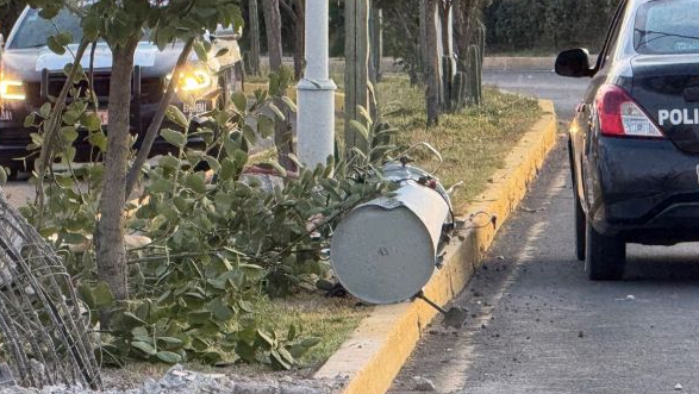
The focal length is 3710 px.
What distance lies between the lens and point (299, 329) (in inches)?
607

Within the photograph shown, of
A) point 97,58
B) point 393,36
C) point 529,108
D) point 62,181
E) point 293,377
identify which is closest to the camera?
point 293,377

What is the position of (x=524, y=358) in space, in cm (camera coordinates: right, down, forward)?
(75, 69, 1587)

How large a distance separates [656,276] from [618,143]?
1.79 meters

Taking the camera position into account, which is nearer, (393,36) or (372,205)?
(372,205)

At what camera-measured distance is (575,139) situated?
21.9 metres

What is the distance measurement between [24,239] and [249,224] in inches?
168

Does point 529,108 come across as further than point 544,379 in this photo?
Yes

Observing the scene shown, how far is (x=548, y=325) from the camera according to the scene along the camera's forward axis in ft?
57.3

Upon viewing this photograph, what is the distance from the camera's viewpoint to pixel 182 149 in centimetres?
1742

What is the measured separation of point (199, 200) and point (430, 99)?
875 inches

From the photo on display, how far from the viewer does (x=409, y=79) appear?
63043 millimetres

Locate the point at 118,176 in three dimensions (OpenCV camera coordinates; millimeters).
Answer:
(-925, -81, 14836)

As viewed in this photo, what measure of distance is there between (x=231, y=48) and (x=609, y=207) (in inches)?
529

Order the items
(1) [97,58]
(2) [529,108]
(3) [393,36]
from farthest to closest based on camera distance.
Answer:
(3) [393,36]
(2) [529,108]
(1) [97,58]

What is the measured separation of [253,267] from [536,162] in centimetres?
1923

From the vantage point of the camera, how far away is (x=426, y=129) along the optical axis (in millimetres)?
38392

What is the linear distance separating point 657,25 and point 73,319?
7.95 meters

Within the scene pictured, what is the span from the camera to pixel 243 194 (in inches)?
665

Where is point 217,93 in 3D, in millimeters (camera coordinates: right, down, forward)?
(-1115, -874, 31273)

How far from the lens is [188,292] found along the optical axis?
1489 centimetres

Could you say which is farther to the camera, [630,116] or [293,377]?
[630,116]

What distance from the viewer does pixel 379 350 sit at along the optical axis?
14.3 meters
